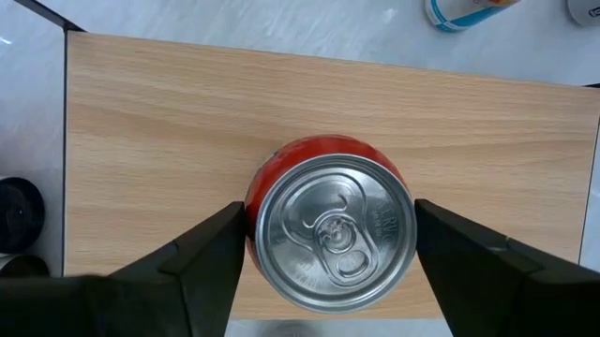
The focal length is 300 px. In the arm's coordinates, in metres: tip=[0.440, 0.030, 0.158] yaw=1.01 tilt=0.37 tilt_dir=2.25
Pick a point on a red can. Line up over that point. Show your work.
Red can: pixel (334, 229)
Going straight down, the gripper lands at: (329, 220)
Error right in the picture ≈ 0.000 m
Error up in the picture ≈ -0.002 m
Picture right, in the arm's axes = (cos(yaw), sin(yaw)) = (cos(1.01), sin(1.01)) = (0.532, 0.847)
Picture up, in the arm's axes = (-sin(yaw), cos(yaw)) = (-0.847, 0.532)
Move = error right × picture right + error up × picture up = 0.000 × (0.532, 0.847) + (-0.002) × (-0.847, 0.532) = (0.002, -0.001) m
Target = tip + move = (0.440, 0.030) + (0.002, -0.001) = (0.442, 0.029) m
Distance to move = √(0.002² + (-0.001)²) = 0.002 m
Lined up before the move (within 0.02 m)? 0.002 < 0.02, so yes
